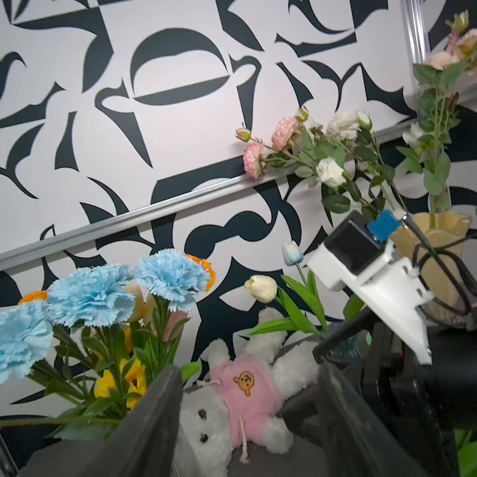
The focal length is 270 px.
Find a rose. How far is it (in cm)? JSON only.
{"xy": [328, 169], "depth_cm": 50.2}
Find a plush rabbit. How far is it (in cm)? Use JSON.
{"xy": [227, 411], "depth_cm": 44.1}
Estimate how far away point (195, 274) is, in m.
0.262
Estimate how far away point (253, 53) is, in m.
0.609
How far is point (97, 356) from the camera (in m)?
0.279
